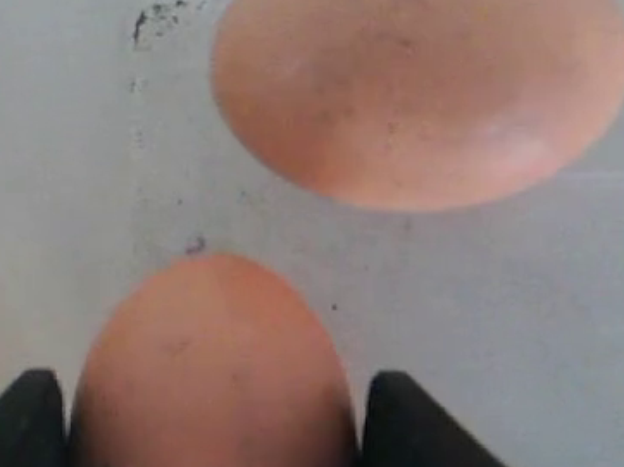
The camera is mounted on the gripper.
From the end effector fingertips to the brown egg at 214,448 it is 1.7 cm.
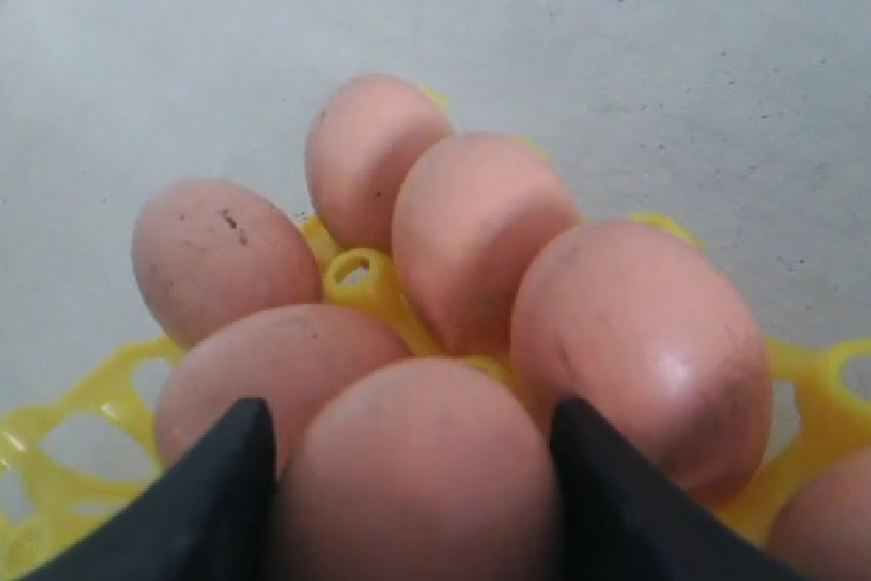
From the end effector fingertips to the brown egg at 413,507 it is 3.3 cm.
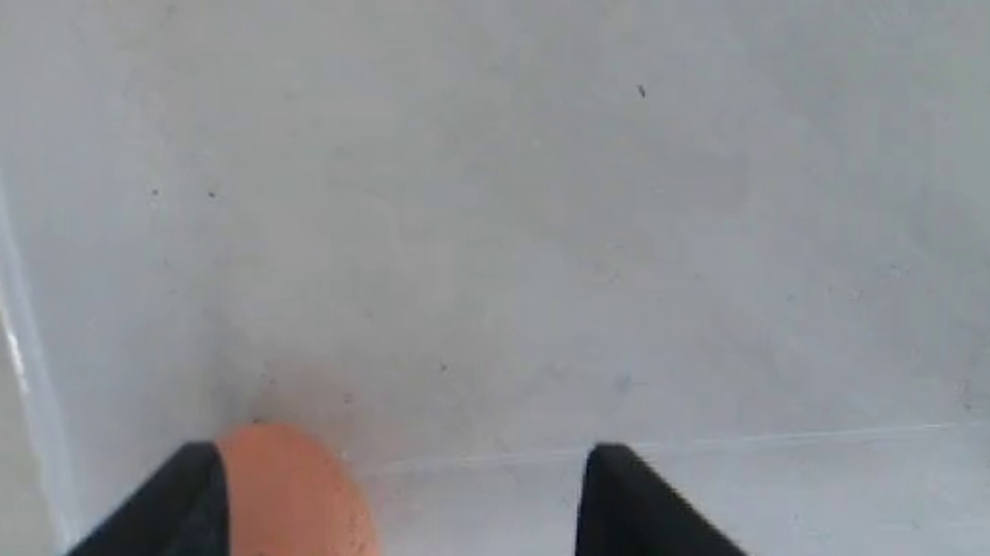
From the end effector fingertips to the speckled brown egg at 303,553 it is 8.2 cm.
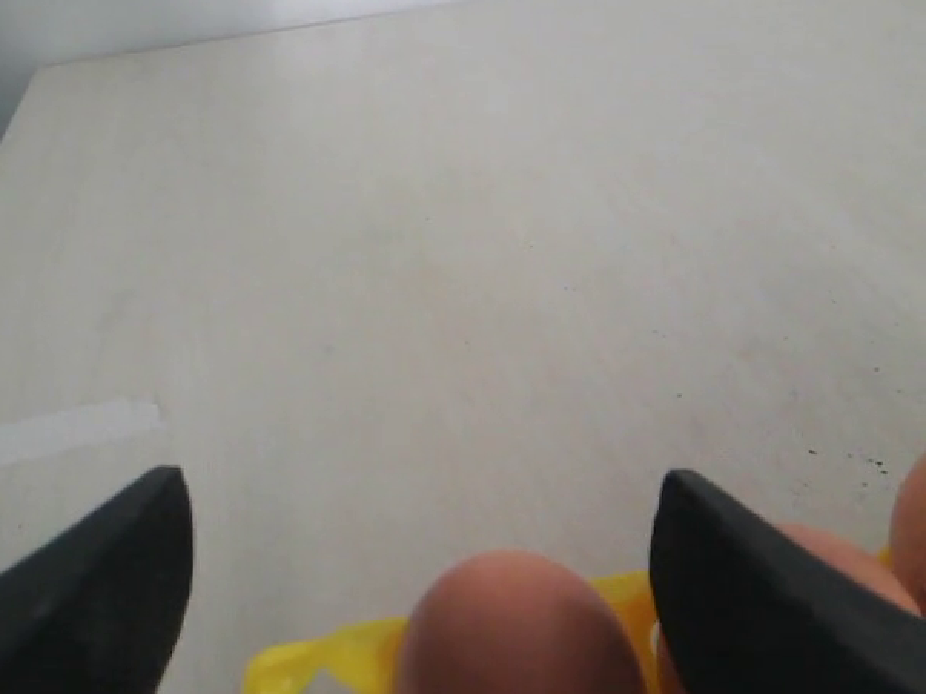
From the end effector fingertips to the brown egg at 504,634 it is 2.0 cm.
